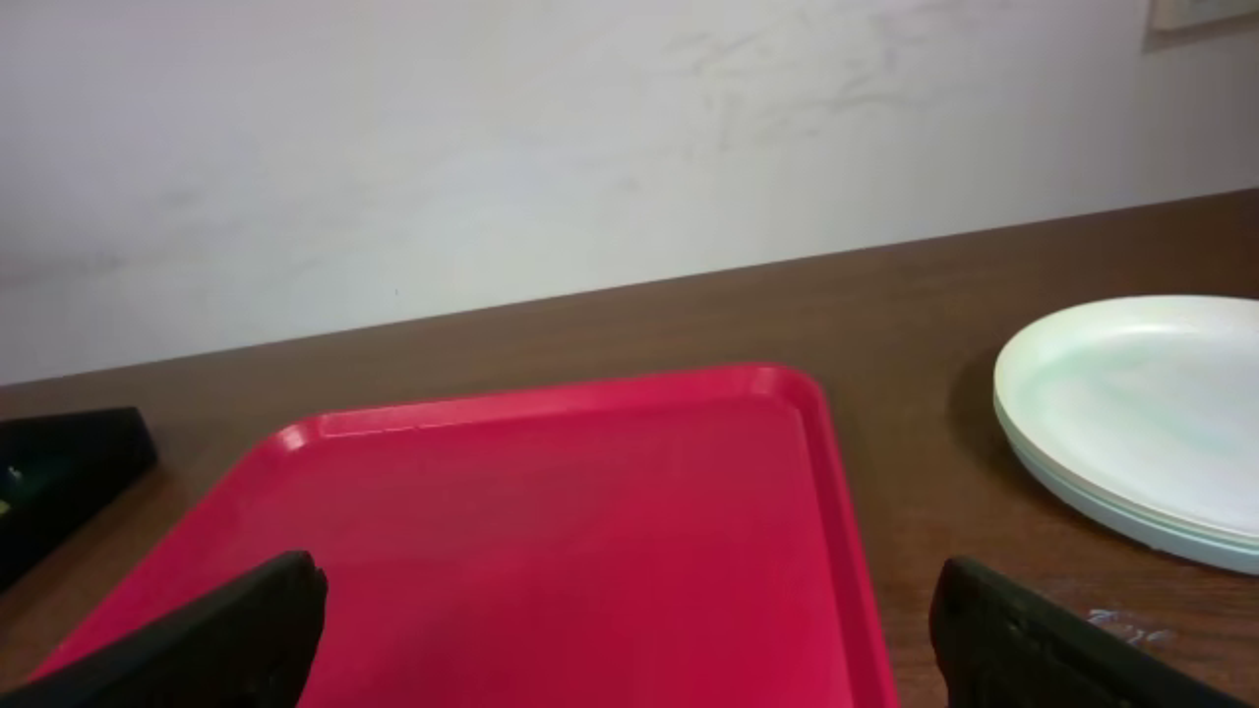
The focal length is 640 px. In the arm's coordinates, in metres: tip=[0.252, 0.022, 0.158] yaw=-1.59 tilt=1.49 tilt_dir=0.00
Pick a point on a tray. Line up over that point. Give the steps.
Tray: pixel (583, 543)
Where the gripper would land: below the image
Offset right in the image ≈ -0.060 m
Offset up in the image ≈ 0.181 m
Image right, in the arm's axes = (cos(yaw), sin(yaw)) = (cos(-1.59), sin(-1.59)) = (-0.019, -1.000)
Image up, in the arm's axes = (-sin(yaw), cos(yaw)) = (1.000, -0.019)
Move = offset right × image right + offset up × image up = -0.060 × (-0.019, -1.000) + 0.181 × (1.000, -0.019) = (0.182, 0.057) m
Goal = tip + move = (0.252, 0.022) + (0.182, 0.057) = (0.434, 0.079) m
Length of the move = √(0.182² + 0.057²) = 0.191 m
Lined up already (within 0.02 m)? 0.191 ≥ 0.02, so no
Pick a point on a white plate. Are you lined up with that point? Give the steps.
White plate: pixel (1130, 372)
Where the gripper would land: below the image
Offset right in the image ≈ 0.250 m
Offset up in the image ≈ 0.238 m
Image right, in the arm's axes = (cos(yaw), sin(yaw)) = (cos(-1.59), sin(-1.59)) = (-0.019, -1.000)
Image up, in the arm's axes = (-sin(yaw), cos(yaw)) = (1.000, -0.019)
Move = offset right × image right + offset up × image up = 0.250 × (-0.019, -1.000) + 0.238 × (1.000, -0.019) = (0.233, -0.255) m
Goal = tip + move = (0.252, 0.022) + (0.233, -0.255) = (0.485, -0.233) m
Length of the move = √(0.233² + (-0.255)²) = 0.345 m
Lined up (within 0.02 m)? 0.345 ≥ 0.02, so no
